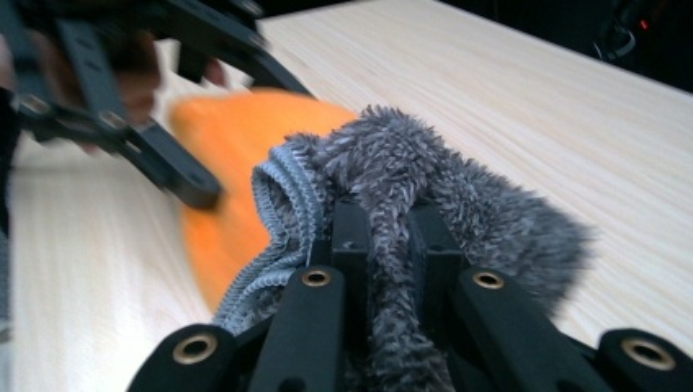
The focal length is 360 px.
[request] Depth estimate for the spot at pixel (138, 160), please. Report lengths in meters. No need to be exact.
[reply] The estimated depth of the spot at pixel (138, 160) from the camera is 0.14 meters.
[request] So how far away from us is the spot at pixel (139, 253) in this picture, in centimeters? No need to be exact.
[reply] The z-distance from the camera to the spot at pixel (139, 253) is 22 centimeters.
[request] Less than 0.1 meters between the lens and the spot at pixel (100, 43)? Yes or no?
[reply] No
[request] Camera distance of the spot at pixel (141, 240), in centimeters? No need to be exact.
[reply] From the viewpoint of this photo, the spot at pixel (141, 240) is 23 centimeters away.
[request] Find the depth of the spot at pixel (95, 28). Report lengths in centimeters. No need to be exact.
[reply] From where the picture was taken, the spot at pixel (95, 28) is about 15 centimeters away.
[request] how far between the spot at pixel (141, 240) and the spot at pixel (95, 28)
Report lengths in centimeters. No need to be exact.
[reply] Between the spot at pixel (141, 240) and the spot at pixel (95, 28), the distance is 13 centimeters.
